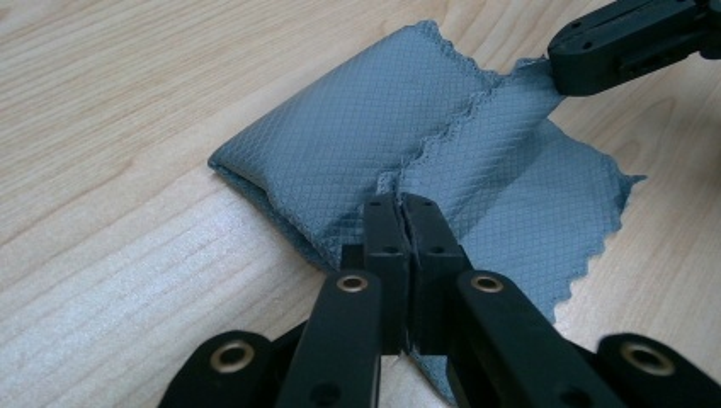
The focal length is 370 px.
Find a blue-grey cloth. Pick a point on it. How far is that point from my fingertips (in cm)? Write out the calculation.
Where the fingertips would meet: pixel (394, 225), depth ≈ 11.2 cm
Blue-grey cloth: pixel (427, 126), depth ≈ 13.5 cm
Ahead = object depth - fingertip depth = 13.5 - 11.2 = 2.3 cm
Right of the fingertips ≈ 1.5 cm
Down from the fingertips ≈ -3.5 cm
Straight-line distance = sqrt(ahead^2 + right^2 + down^2) = sqrt(2.3^2 + 1.5^2 + (-3.5)^2) = 4.4 cm
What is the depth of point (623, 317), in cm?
13.7
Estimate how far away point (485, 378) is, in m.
0.061
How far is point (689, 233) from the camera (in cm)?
16.1
